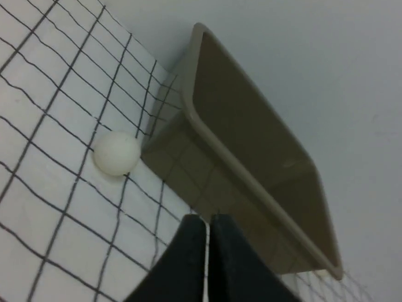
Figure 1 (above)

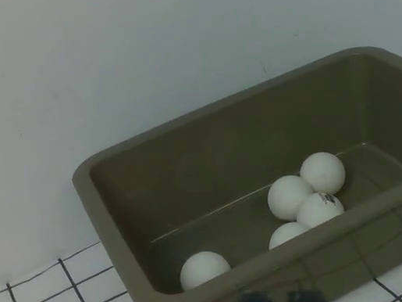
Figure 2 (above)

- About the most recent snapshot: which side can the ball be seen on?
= right
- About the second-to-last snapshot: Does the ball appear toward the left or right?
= left
